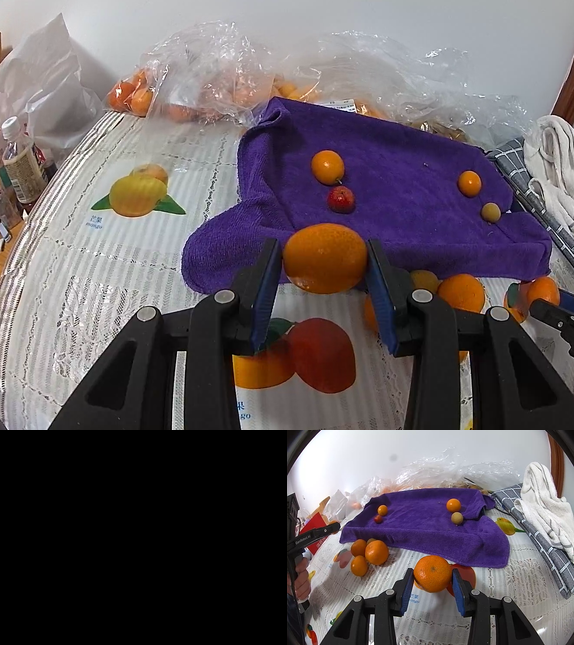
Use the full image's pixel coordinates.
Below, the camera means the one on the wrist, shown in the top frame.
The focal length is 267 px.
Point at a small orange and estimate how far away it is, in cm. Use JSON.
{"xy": [328, 167], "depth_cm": 24.6}
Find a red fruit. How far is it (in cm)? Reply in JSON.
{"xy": [340, 199], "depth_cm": 22.7}
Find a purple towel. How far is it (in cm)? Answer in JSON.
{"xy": [396, 181], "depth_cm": 29.7}
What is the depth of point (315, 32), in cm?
36.6
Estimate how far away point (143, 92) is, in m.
0.26
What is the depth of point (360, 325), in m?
0.16
